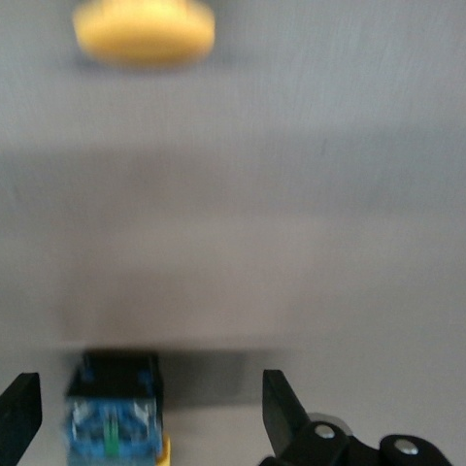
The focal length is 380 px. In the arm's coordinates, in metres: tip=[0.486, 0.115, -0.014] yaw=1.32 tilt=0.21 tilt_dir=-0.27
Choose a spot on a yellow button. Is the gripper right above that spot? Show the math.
Yellow button: at (134, 33)
Where the gripper would land: (154, 379)
Gap right in the image ≈ 0.002 m
Gap up in the image ≈ 0.130 m
Image right, in the arm's axes = (cos(yaw), sin(yaw)) = (cos(1.32), sin(1.32)) = (0.248, 0.969)
Image up, in the arm's axes = (-sin(yaw), cos(yaw)) = (-0.969, 0.248)
Move = gap right * image right + gap up * image up = 0.002 * (0.248, 0.969) + 0.130 * (-0.969, 0.248) = (-0.125, 0.034) m
Target = tip + move = (0.486, 0.115) + (-0.125, 0.034) = (0.361, 0.149) m
Length of the move = sqrt((-0.125)^2 + 0.034^2) = 0.130 m
Lined up (within 0.02 m)? 0.130 >= 0.02, so no
